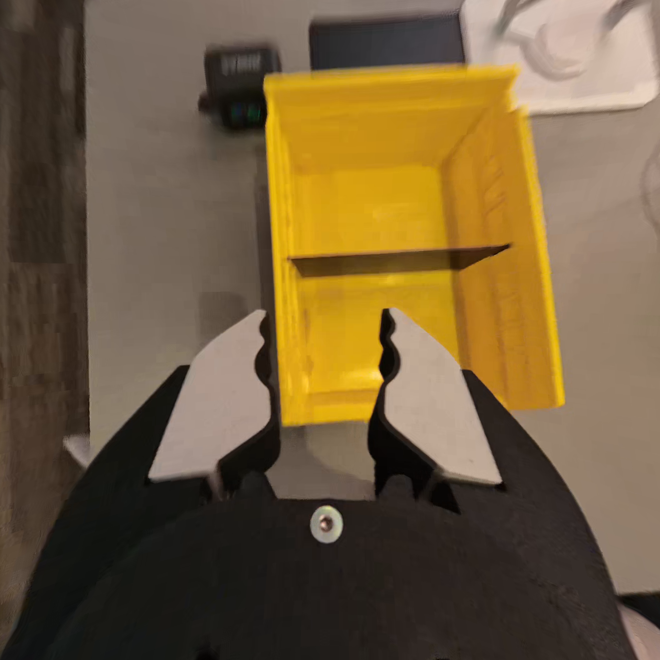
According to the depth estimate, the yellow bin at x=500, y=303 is 264 millimetres from the camera.
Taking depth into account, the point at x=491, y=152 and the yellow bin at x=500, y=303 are 141 millimetres apart.
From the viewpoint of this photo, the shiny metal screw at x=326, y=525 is 52 millimetres away.
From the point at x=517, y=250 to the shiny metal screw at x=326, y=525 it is 270 millimetres.
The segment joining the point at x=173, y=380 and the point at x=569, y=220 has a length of 435 millimetres.
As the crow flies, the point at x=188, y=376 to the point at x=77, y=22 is 1915 millimetres.
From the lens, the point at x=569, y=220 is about 327 millimetres away.
